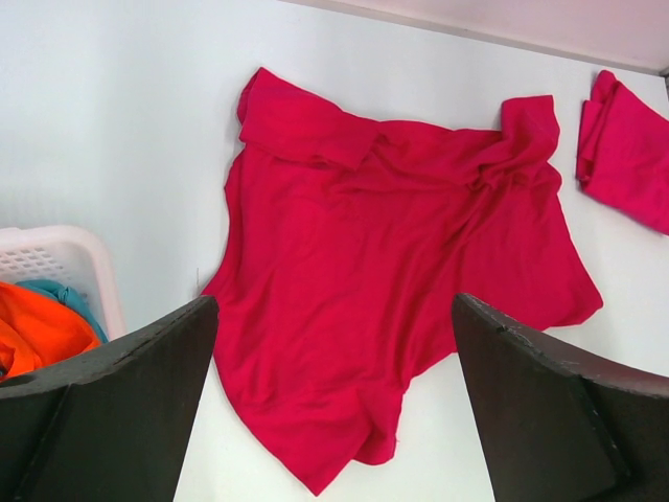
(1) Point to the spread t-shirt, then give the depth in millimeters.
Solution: (x=397, y=261), 538 millimeters
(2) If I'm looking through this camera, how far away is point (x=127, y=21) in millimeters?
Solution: approximately 491 millimeters
